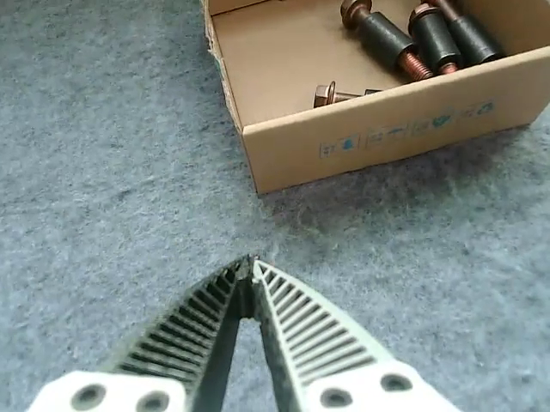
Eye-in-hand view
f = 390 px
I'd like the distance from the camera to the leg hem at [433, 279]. Leg hem not found
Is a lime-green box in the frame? No
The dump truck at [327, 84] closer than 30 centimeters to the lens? No dump truck in view
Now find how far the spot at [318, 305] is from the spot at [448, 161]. Roughly 13.1 centimeters
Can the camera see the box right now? Yes
